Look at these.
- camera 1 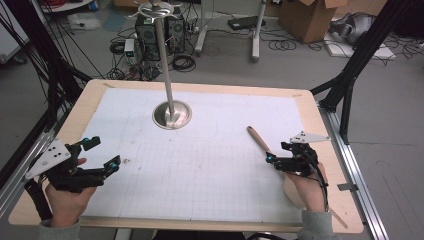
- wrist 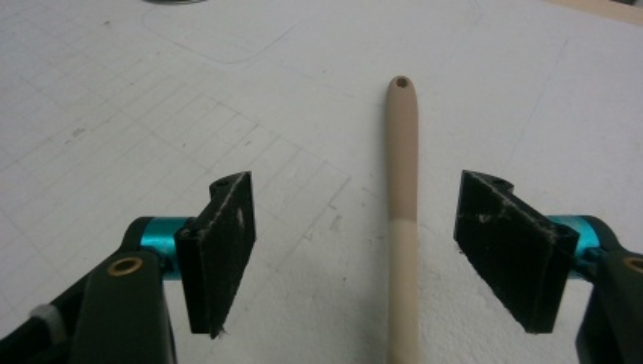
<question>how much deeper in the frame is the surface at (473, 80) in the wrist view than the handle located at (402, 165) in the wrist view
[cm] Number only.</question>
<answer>5.6</answer>
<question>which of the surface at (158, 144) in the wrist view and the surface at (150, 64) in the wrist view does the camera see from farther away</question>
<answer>surface at (150, 64) in the wrist view</answer>
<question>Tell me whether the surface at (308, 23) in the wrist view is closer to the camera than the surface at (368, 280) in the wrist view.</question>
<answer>no</answer>
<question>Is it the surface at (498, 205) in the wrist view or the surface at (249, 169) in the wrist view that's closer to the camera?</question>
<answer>surface at (498, 205) in the wrist view</answer>
